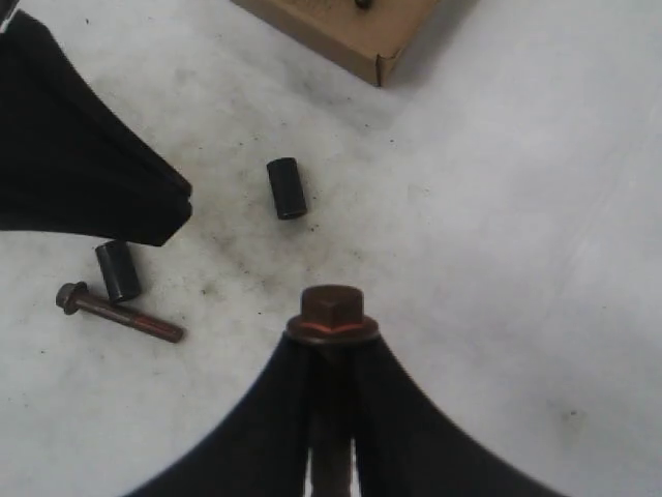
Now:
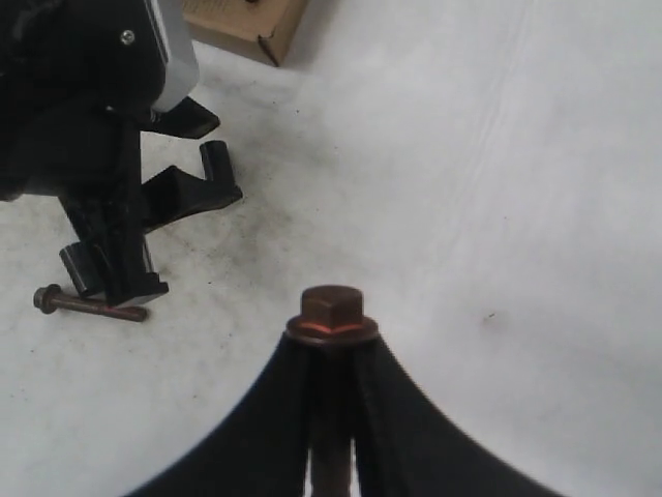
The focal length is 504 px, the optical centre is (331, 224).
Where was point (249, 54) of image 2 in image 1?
[351, 67]
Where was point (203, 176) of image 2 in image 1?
[272, 192]
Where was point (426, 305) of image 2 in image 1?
[501, 387]
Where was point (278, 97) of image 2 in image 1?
[372, 121]
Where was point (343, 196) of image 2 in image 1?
[427, 246]
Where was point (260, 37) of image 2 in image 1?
[378, 56]
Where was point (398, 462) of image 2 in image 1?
on the gripper
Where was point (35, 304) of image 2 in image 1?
[58, 303]
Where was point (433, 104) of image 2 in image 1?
[545, 164]
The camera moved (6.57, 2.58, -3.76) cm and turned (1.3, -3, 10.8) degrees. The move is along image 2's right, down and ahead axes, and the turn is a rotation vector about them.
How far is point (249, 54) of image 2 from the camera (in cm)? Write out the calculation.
Same point in image 1: (351, 67)
Lens distortion: small
Without the rotation = (351, 67) rotated by (-1.3, 3, -10.8) degrees = (349, 76)
Parallax in x = 349 - 249 = 100 px
Pixels from centre = 349 - 331 = 18 px
Depth = (focal length * move right - pixels from centre * move ahead) / parallax = (504 * 6.57 - 18 * (-3.76)) / 100 = (3311.28 - (-67.68)) / 100 = 3378.96 / 100 = 33.8 cm
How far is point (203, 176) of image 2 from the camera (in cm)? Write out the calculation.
Same point in image 1: (272, 192)
Lens distortion: small
Without the rotation = (272, 192) rotated by (-1.3, 3, -10.8) degrees = (295, 213)
Parallax in x = 295 - 203 = 92 px
Pixels from centre = 295 - 331 = -36 px
Depth = (focal length * move right - pixels from centre * move ahead) / parallax = (504 * 6.57 - (-36) * (-3.76)) / 92 = (3311.28 - 135.36) / 92 = 3175.92 / 92 = 34.5 cm
